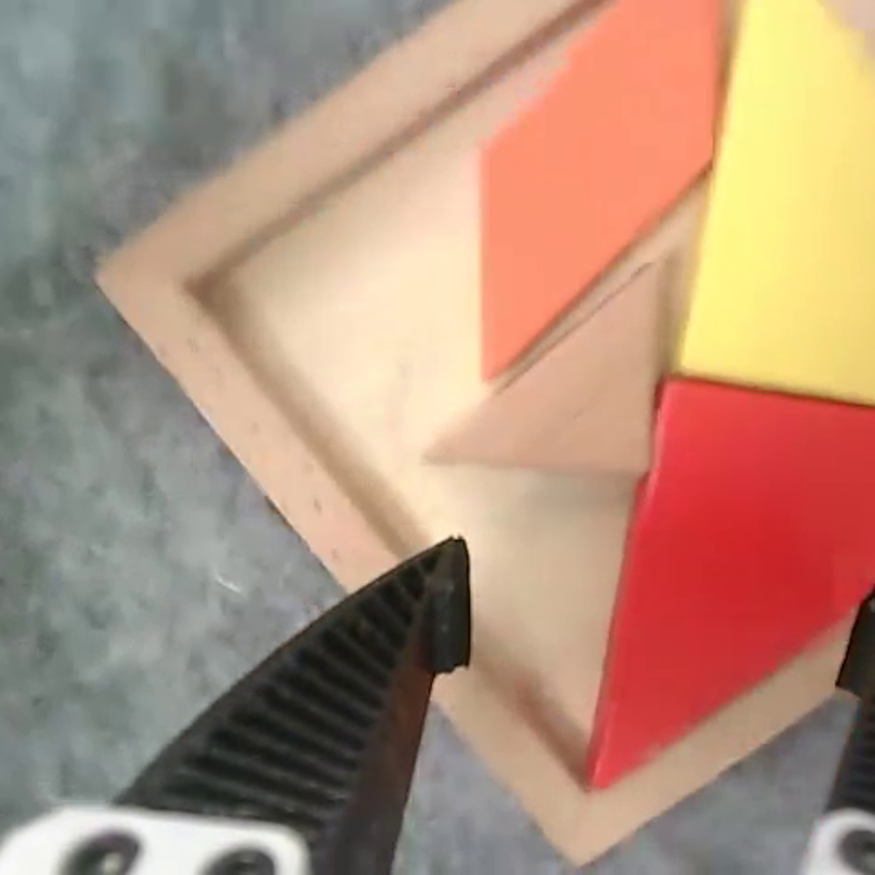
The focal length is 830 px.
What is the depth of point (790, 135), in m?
0.125
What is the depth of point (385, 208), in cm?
13.1
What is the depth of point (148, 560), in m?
0.139
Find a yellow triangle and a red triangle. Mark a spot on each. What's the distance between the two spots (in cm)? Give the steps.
Yellow triangle: pixel (843, 239), depth ≈ 12.7 cm
Red triangle: pixel (788, 549), depth ≈ 13.3 cm
Difference in the image plane ≈ 4.9 cm
Depth difference = 13.3 - 12.7 = 0.6 cm
Total distance = sqrt(difference in the image plane^2 + depth difference^2) = sqrt(4.9^2 + 0.6^2) = 4.9 cm
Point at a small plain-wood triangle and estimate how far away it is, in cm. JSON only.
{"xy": [569, 411], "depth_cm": 13.1}
